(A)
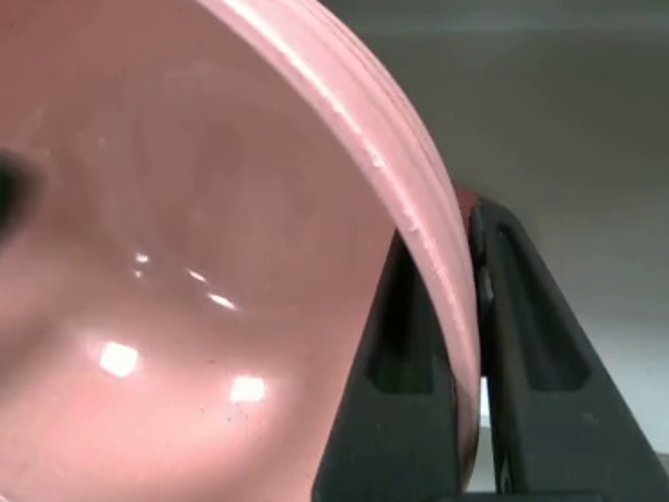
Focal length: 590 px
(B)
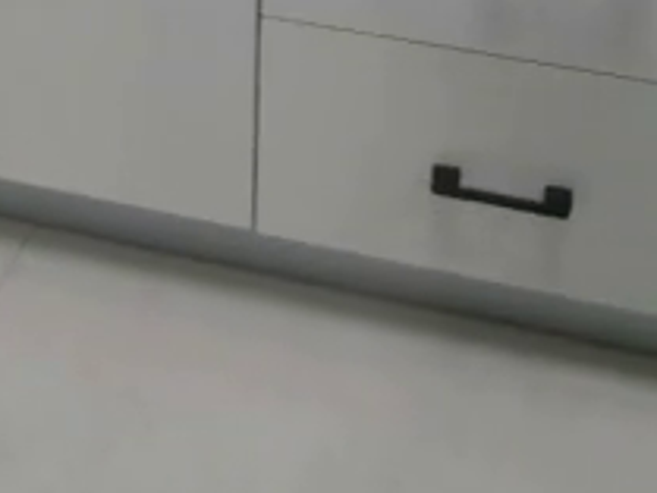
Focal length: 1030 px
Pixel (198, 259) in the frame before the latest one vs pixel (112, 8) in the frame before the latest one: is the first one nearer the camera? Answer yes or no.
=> no
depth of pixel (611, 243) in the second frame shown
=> about 784 mm
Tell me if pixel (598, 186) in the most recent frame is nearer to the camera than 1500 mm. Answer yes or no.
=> yes
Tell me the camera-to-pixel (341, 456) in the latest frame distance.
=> about 837 mm
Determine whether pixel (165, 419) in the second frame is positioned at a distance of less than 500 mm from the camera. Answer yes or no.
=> no
